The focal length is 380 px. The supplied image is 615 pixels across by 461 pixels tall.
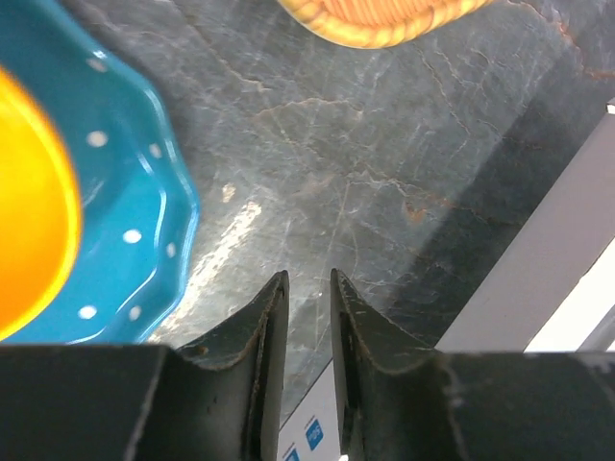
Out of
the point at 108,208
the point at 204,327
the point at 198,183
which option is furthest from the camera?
the point at 204,327

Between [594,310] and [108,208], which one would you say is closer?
[108,208]

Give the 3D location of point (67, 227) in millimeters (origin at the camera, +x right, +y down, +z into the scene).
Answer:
(-80, -2, 121)

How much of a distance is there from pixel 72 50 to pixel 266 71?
3.25 inches

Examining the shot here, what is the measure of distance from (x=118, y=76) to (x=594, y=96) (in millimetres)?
309

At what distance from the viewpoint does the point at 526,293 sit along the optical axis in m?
0.180

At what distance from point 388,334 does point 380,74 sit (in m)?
0.167

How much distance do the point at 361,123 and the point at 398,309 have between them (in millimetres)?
146

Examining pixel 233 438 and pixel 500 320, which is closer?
pixel 233 438

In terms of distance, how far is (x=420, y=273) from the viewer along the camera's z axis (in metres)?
0.280

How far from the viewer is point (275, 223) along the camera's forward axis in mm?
222

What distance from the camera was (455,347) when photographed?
0.206 metres

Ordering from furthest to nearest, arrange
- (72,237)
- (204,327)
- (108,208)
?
(204,327) → (108,208) → (72,237)

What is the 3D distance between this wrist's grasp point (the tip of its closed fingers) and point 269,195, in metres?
0.079

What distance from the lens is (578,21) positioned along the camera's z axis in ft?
0.786

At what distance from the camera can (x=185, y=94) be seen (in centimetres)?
17.8

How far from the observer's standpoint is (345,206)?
0.234 meters

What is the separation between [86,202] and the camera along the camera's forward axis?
17.1 centimetres

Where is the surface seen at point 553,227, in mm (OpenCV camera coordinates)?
(118, -2, 183)

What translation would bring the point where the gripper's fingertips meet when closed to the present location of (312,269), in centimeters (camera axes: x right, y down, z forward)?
(0.2, 0.6, 9.5)

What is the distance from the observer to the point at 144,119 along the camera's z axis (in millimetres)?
160

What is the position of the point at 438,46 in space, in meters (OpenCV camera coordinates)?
(0.072, -0.106, 0.213)

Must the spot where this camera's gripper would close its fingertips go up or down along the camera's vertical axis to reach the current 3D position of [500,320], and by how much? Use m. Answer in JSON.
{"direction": "down", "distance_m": 0.025}

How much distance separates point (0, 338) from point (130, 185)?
0.078 meters

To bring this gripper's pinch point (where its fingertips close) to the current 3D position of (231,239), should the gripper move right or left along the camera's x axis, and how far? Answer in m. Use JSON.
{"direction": "left", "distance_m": 0.045}

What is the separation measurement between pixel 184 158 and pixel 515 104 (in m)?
0.213

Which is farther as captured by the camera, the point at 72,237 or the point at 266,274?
the point at 266,274
